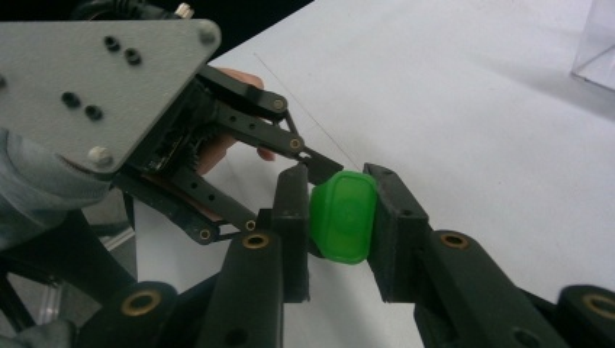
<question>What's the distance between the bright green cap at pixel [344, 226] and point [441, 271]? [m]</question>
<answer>I get 0.032 metres.</answer>
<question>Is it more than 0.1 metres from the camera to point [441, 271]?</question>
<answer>No</answer>
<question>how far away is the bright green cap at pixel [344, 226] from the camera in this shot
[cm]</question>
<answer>Somewhere near 9.0 centimetres.</answer>
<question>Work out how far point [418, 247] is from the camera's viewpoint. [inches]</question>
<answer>Roughly 3.0 inches from the viewpoint.</answer>
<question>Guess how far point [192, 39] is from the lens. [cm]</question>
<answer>Looks like 11.4 centimetres.</answer>
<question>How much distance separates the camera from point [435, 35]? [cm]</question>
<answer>About 31.4 centimetres from the camera.</answer>
